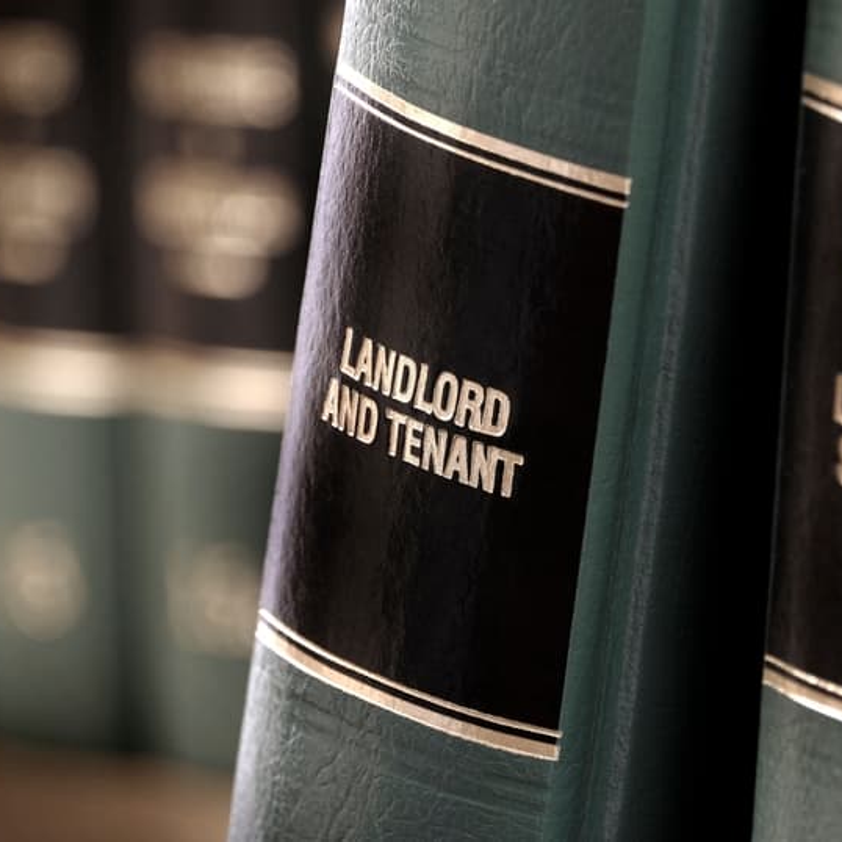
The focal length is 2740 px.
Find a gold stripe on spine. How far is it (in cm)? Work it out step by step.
Position in the image: (396, 703)
Endpoints: (255, 634), (556, 759)
Size in pixels = √((556 - 255)² + (759 - 634)²) = 326 px
Actual size ≈ 5.3 cm
Depth = focal length × actual size / size in pixels = 2740 × 5.3 / 326 = 44.5 cm
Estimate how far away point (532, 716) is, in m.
0.44
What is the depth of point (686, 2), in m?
0.43
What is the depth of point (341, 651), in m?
0.45
